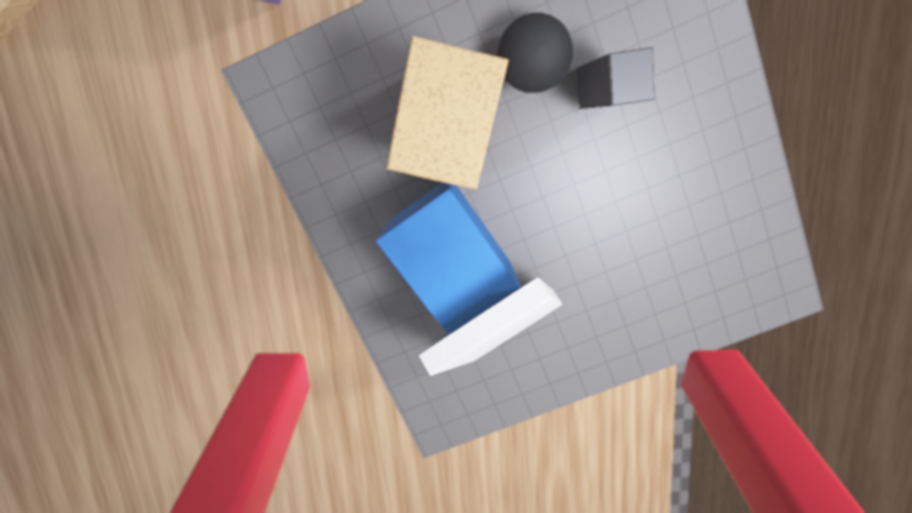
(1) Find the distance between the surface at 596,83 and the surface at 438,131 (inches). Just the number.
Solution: 4.2
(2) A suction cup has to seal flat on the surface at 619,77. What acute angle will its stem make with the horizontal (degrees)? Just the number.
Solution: 88
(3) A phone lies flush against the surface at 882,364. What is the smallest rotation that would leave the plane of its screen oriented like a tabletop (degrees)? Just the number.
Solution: 90
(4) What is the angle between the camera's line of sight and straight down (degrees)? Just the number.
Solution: 15
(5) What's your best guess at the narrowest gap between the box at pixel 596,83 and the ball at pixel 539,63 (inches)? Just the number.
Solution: 0.3
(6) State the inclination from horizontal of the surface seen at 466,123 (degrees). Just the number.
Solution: 0
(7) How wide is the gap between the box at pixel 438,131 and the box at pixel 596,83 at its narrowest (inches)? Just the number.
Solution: 2.1
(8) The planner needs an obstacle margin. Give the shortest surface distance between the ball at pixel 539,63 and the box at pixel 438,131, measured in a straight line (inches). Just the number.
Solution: 0.2
